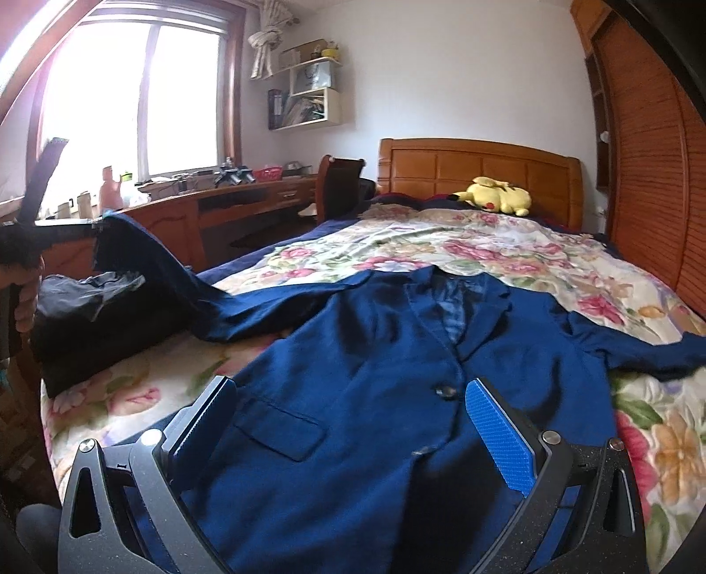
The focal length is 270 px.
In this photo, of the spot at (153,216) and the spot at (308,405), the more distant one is the spot at (153,216).
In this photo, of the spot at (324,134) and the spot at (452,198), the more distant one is the spot at (324,134).
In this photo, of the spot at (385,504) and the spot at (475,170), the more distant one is the spot at (475,170).
